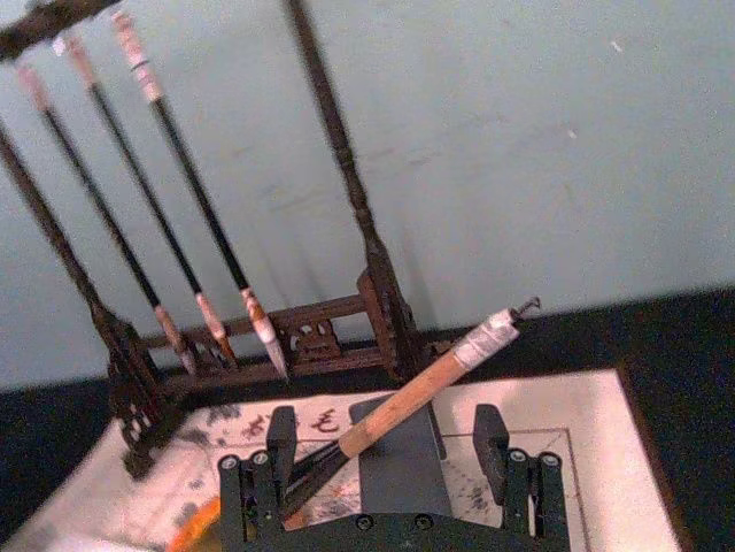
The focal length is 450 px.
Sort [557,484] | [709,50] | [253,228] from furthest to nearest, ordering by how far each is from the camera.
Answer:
[253,228]
[709,50]
[557,484]

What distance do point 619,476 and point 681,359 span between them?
118 millimetres

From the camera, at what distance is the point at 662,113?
329 mm

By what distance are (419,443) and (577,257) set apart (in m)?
0.243

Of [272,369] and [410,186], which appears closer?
[272,369]

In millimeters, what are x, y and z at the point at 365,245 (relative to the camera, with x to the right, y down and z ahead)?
(1, -21, 305)

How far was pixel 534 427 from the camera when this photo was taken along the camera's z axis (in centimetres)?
30.5

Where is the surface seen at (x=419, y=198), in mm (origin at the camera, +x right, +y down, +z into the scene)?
(49, -70, 405)

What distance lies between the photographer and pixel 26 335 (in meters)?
0.639

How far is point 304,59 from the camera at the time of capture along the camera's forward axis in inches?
10.27

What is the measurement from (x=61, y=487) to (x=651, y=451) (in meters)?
0.498

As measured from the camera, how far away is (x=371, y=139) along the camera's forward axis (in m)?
0.390

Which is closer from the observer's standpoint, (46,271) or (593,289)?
(593,289)

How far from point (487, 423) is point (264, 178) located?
1.126 ft

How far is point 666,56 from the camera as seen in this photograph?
12.32 inches

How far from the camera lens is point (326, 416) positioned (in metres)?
0.385

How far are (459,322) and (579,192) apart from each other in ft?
0.539

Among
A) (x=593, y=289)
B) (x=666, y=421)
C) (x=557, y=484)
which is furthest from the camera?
(x=593, y=289)

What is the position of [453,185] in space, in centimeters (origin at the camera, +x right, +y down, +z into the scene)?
(7.6, -7.9, 39.2)

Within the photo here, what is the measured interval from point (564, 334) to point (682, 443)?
13.4cm

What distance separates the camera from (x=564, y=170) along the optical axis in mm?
365

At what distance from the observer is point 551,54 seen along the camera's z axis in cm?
32.8

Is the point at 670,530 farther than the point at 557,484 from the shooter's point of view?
Yes
